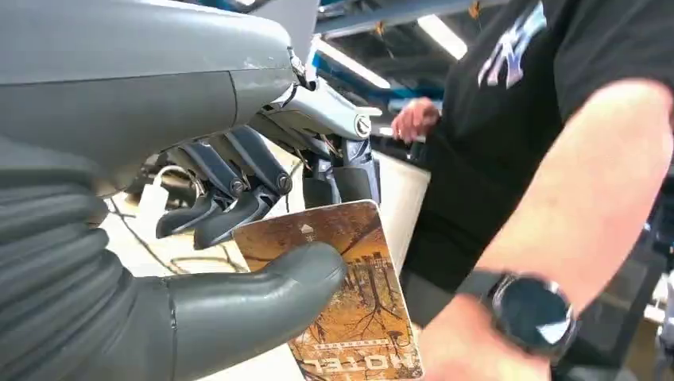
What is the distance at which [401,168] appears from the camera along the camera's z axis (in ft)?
1.934

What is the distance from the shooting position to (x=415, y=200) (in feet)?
2.011
